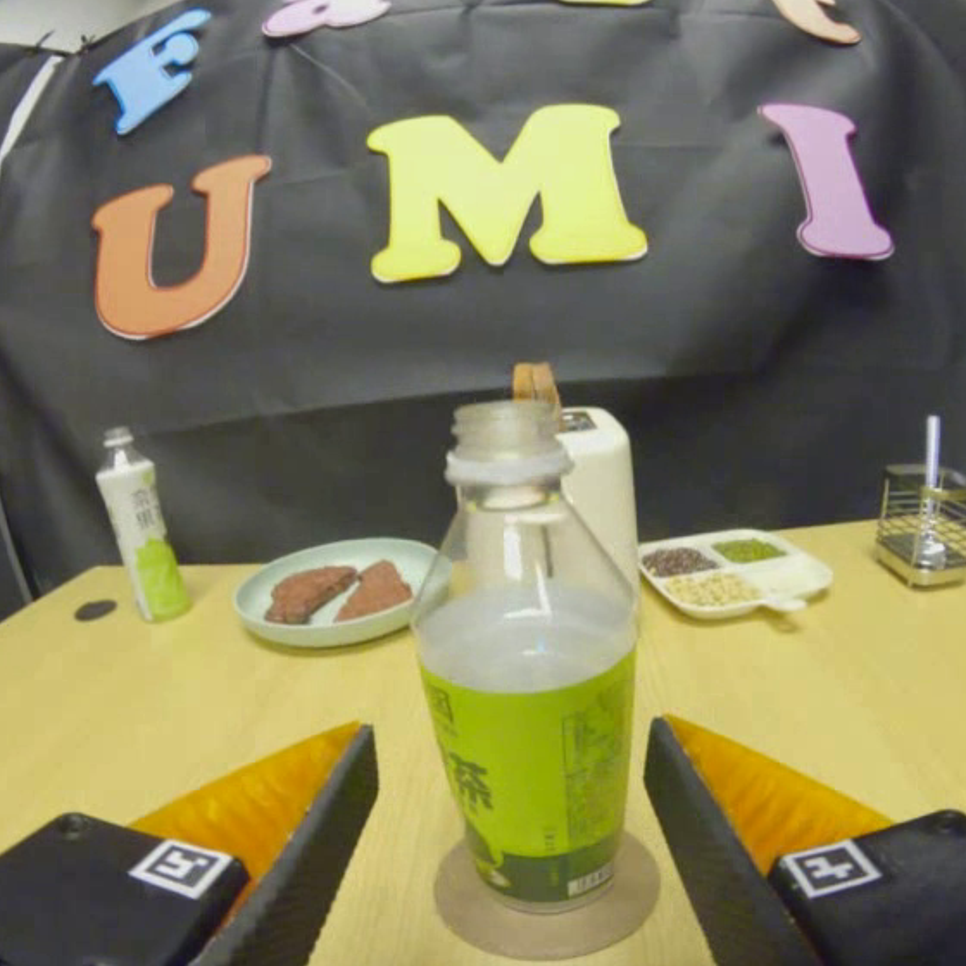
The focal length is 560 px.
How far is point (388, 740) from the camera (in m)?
0.292
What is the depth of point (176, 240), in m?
0.586
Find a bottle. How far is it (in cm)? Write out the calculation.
Pixel: (523, 609)
Edge pixels: (417, 651), (634, 660)
Size in the image = √((634 - 417)² + (660 - 651)²) = 217 px
True size ≈ 5.4 cm
Depth = focal length × true size / size in the image = 560 × 5.4 / 217 = 13.9 cm
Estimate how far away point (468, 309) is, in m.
0.618
